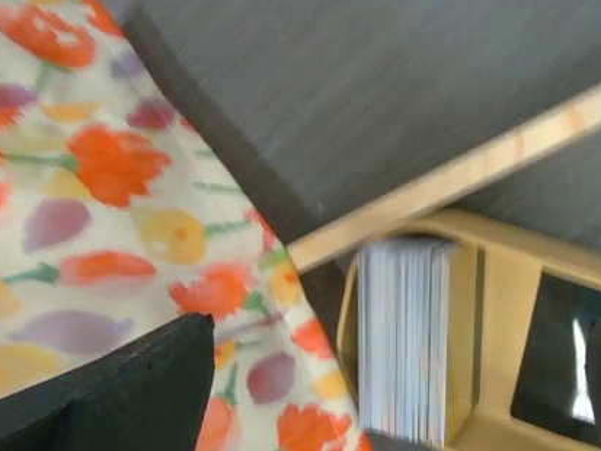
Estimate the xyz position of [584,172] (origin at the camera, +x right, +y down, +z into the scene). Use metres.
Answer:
(0.125, -0.024, 0.262)

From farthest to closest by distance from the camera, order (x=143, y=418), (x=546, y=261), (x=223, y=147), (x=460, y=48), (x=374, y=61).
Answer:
(x=223, y=147), (x=374, y=61), (x=460, y=48), (x=546, y=261), (x=143, y=418)

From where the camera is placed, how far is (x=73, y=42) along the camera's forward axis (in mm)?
321

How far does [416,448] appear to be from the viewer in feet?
1.123

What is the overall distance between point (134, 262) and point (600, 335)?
0.201 meters

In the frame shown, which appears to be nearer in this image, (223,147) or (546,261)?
(546,261)

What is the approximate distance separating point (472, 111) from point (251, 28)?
129 millimetres

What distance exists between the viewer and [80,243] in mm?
266

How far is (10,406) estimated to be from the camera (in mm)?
94

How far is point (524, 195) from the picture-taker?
280 millimetres

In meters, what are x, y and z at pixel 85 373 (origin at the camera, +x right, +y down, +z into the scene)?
(-0.034, 0.024, 0.108)

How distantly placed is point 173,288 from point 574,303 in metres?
0.179

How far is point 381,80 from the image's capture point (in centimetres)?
30.6

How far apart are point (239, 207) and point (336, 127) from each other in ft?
0.212

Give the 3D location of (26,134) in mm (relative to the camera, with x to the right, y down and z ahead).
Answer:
(-108, -36, 276)

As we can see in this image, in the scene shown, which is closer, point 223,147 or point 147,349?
point 147,349

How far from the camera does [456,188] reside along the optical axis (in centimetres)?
25.1

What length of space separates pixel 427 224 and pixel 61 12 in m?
0.206

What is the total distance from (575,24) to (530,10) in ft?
0.067

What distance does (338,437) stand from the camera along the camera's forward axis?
0.938 feet

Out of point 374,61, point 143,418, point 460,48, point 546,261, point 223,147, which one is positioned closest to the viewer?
point 143,418

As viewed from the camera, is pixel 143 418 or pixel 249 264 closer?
pixel 143 418

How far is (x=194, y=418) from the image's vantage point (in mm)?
137
